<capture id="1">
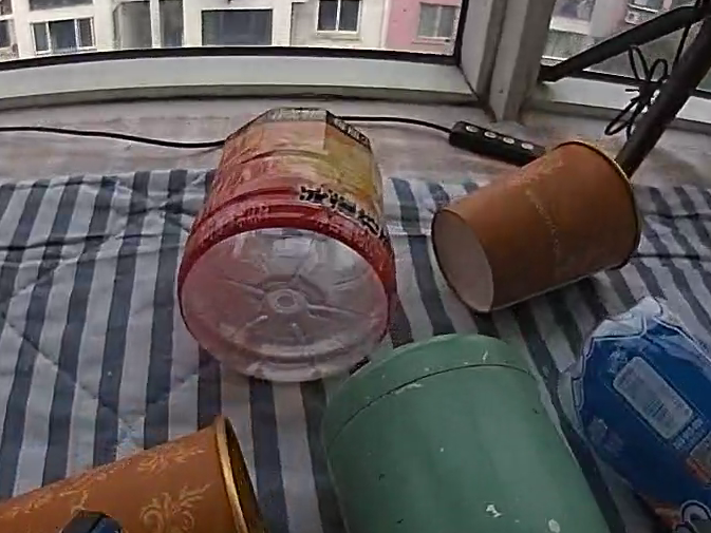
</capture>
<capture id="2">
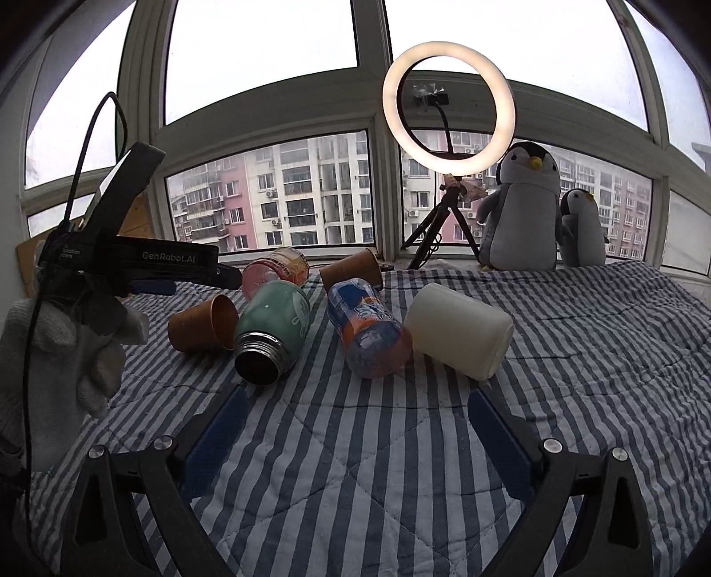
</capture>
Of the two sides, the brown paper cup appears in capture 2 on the left.
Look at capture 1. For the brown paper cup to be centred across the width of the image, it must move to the left.
